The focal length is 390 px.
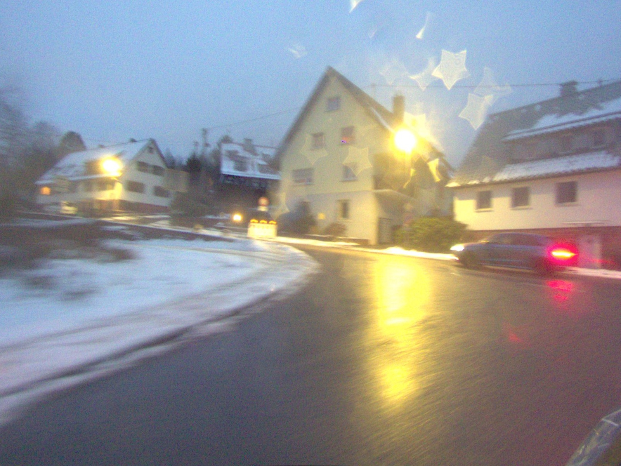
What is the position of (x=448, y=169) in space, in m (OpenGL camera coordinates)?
(13.21, 5.82, -36.97)

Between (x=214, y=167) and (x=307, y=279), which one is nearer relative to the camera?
(x=214, y=167)

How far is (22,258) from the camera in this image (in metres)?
6.65

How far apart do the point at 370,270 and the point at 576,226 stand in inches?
507

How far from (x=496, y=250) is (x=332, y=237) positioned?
14.2 meters

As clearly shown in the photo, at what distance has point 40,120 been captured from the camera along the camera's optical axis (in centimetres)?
772

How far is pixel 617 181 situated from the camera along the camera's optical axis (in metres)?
17.2

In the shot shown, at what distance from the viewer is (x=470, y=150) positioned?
2449cm

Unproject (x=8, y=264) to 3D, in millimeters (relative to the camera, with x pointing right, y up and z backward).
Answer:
(-5112, -506, -6456)

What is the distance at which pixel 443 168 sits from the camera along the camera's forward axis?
34.6 meters

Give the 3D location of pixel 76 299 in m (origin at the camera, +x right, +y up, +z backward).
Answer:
(-3.54, -0.96, -5.78)

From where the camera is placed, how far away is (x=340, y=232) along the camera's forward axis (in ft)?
91.8

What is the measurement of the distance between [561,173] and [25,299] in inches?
830

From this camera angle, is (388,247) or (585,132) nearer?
(585,132)

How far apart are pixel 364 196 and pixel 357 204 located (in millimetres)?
824

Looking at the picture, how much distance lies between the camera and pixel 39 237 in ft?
22.8

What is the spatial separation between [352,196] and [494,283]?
1952 centimetres

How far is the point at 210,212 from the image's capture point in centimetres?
4906

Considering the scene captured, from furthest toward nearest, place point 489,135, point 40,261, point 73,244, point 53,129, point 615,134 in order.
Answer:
point 489,135
point 615,134
point 53,129
point 73,244
point 40,261

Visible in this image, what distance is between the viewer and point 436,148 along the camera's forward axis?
34.7 metres

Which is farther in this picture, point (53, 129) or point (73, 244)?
point (53, 129)

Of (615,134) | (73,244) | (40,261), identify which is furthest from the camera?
(615,134)

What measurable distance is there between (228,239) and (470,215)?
47.7ft
